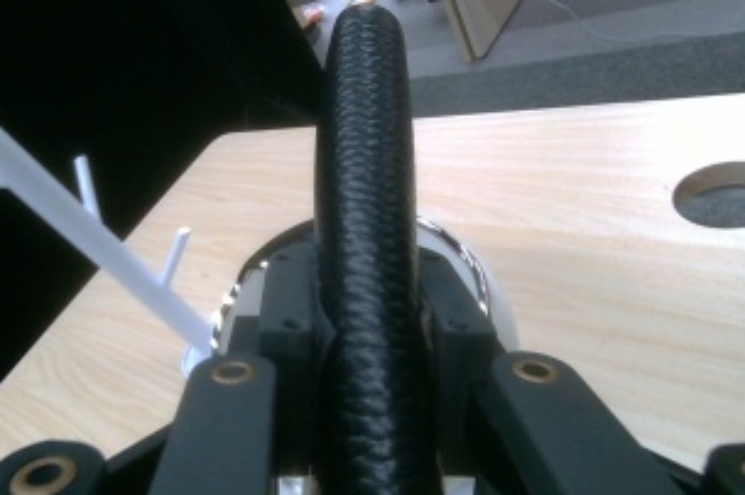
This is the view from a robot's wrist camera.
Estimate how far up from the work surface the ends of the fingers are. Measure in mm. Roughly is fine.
The drop is 186 millimeters.
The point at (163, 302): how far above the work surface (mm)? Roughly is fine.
It's 75 millimeters up.
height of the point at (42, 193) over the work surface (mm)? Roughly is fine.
It's 179 millimeters up.
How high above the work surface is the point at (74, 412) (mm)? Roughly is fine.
Its height is 0 millimeters.
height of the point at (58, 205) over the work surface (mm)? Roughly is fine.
Its height is 168 millimeters.
